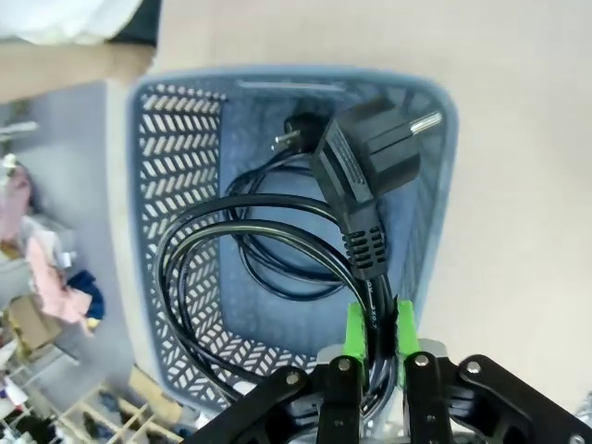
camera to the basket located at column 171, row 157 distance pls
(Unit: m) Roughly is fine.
0.27 m
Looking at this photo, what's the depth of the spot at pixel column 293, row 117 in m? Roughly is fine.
0.28 m
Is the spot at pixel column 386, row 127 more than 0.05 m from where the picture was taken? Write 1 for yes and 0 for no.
1
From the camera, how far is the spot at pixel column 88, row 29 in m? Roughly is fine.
0.32 m
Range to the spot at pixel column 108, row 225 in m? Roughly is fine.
1.77 m
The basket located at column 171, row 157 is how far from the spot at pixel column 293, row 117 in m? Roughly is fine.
0.11 m
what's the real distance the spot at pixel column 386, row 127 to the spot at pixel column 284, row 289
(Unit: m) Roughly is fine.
0.28 m
